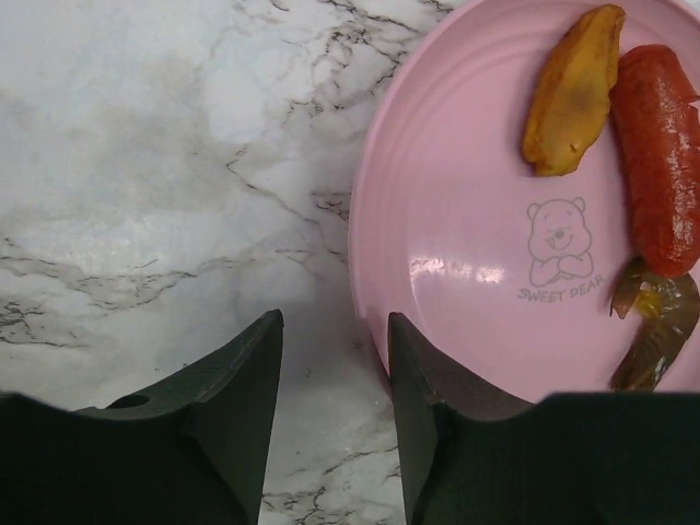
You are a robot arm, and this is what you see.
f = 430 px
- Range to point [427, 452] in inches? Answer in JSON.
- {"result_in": 3.1}
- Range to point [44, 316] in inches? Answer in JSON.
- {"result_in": 5.5}
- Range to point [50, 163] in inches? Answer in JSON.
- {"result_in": 5.4}
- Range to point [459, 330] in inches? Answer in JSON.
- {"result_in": 6.9}
